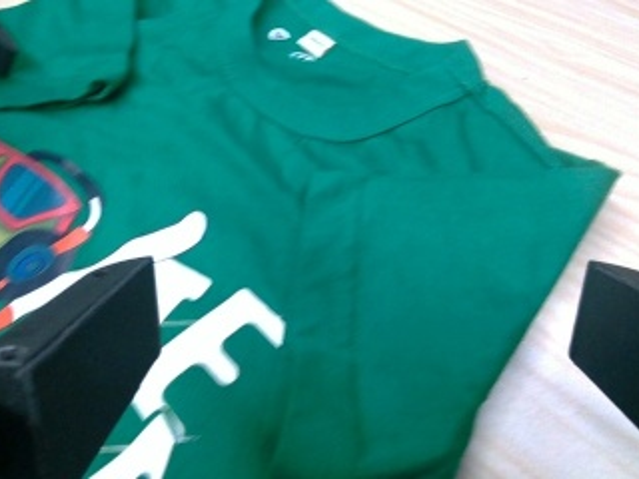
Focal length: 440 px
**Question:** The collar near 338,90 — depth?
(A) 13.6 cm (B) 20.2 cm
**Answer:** (B) 20.2 cm

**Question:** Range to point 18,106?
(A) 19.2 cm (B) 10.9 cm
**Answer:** (A) 19.2 cm

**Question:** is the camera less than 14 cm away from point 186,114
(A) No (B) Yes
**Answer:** (A) No

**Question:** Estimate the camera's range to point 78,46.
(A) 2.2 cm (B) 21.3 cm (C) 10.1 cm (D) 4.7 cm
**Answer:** (B) 21.3 cm

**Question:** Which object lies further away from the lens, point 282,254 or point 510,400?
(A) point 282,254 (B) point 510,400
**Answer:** (A) point 282,254

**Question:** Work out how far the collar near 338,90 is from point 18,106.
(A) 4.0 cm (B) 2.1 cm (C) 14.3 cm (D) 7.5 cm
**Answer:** (C) 14.3 cm

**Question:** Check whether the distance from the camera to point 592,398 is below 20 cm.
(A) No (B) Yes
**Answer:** (B) Yes

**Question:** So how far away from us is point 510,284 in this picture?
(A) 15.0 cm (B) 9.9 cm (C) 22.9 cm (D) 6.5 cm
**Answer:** (A) 15.0 cm

